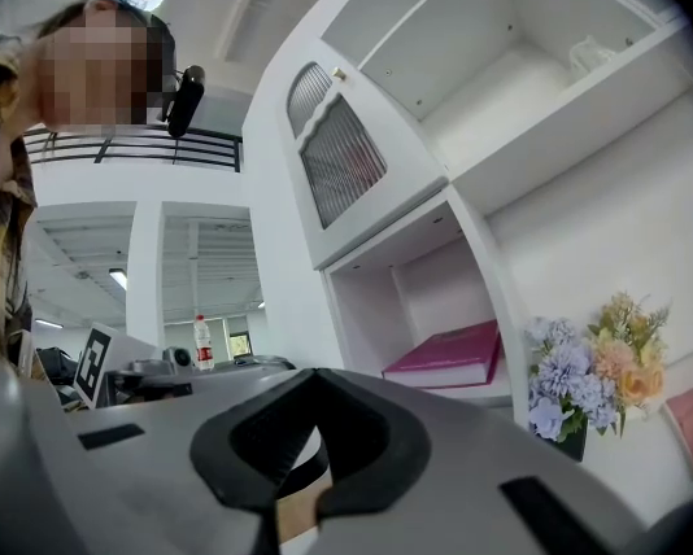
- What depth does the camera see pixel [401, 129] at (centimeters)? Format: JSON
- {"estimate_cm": 22.4}
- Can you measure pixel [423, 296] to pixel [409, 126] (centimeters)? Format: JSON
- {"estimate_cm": 38.2}
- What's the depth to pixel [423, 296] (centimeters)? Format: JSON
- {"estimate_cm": 49.0}
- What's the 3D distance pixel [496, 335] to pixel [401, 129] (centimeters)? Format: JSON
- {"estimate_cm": 33.9}
